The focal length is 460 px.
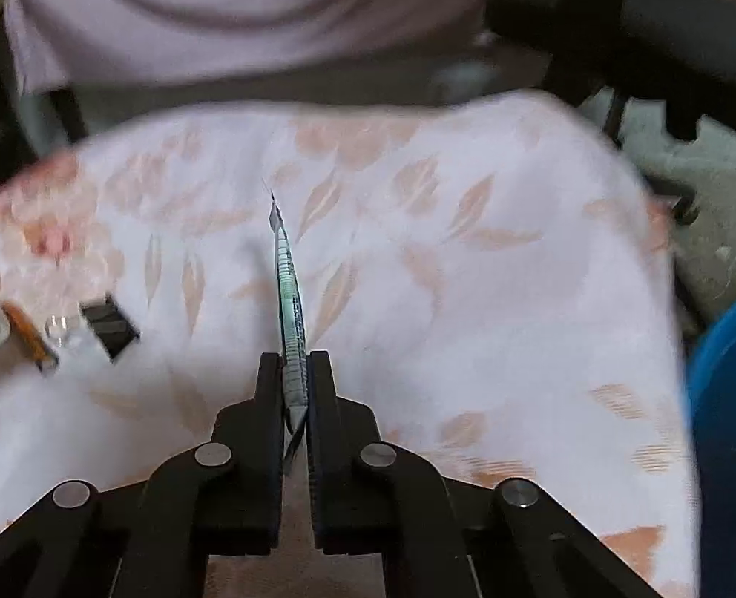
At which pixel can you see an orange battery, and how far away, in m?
(29, 339), 0.149 m

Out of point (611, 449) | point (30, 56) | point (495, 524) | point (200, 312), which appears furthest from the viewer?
point (30, 56)

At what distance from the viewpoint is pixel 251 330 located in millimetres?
153

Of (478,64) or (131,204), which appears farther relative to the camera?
(478,64)

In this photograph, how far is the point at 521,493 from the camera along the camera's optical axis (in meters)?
0.075

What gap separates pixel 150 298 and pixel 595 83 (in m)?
0.421

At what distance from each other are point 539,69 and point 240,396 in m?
0.979

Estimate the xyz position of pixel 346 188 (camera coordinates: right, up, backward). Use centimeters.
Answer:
(-0.8, 4.3, -17.4)

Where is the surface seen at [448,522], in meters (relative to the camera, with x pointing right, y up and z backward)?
(0.014, -0.036, -0.067)

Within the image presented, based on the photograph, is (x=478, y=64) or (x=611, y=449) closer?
(x=611, y=449)

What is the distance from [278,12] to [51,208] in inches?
30.28

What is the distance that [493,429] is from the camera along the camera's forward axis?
11.9 cm

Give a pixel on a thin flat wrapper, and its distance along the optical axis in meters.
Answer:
(288, 280), 0.141 meters

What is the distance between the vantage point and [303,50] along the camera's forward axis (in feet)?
2.700

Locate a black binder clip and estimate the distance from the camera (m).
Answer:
(108, 326), 0.155 m

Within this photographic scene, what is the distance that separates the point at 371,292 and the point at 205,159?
0.106m

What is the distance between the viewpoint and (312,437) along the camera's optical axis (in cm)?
8.9

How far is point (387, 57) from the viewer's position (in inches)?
33.94

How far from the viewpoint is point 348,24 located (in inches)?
30.69

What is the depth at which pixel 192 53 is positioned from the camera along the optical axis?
0.811 m
